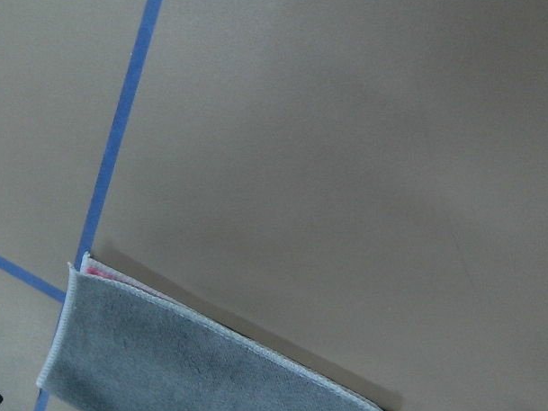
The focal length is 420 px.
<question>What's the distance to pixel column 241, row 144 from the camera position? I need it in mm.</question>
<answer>Around 260 millimeters</answer>
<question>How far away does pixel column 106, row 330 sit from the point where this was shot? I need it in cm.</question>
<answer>Around 31.2 centimeters</answer>
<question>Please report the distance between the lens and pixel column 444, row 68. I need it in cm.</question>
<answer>Around 22.2 centimeters</answer>
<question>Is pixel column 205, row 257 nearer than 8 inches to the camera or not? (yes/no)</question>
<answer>No</answer>
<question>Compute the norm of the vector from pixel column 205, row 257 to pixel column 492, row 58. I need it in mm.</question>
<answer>Around 207 millimeters</answer>
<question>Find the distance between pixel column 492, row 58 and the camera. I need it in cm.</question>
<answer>Around 21.5 centimeters</answer>
